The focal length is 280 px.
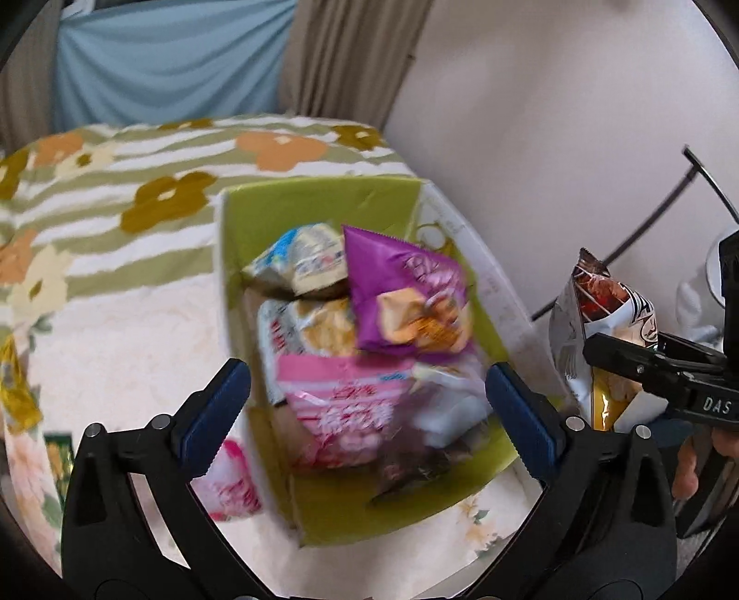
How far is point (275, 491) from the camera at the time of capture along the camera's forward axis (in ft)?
0.413

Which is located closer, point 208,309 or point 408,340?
point 408,340

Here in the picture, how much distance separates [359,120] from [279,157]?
2.362 feet

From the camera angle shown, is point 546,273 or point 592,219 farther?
point 546,273

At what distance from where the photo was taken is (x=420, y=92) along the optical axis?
1026 mm

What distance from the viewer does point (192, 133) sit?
748 millimetres

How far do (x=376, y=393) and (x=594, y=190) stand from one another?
740 mm

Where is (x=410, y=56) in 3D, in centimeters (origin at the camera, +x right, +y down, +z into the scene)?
(18.8, -105.2, 100.9)

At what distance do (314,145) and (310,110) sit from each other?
1.578 ft

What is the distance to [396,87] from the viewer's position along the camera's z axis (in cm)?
112.9

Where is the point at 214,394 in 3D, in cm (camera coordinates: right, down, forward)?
(-5.1, 3.6, 7.8)

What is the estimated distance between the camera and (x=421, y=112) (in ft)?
3.471

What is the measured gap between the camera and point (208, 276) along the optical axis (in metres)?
0.509

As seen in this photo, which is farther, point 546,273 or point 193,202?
point 546,273

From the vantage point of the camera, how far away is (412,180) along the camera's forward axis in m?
0.340

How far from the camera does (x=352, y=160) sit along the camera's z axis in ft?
2.951

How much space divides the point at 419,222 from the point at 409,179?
58 millimetres

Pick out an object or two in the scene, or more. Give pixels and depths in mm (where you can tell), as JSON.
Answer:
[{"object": "blurred purple foil packet", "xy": [396, 281], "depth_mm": 214}, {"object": "flowered striped bedspread", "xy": [115, 184]}]
